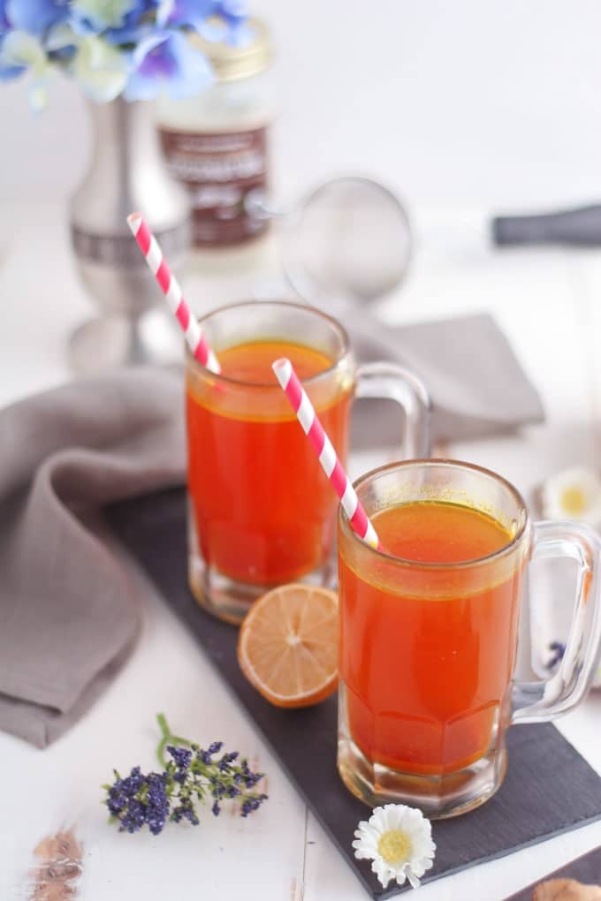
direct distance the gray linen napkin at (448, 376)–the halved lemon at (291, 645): 24.9 centimeters
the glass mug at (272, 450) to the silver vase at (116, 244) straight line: 24.7 centimeters
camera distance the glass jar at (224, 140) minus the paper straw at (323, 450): 37.3 centimeters
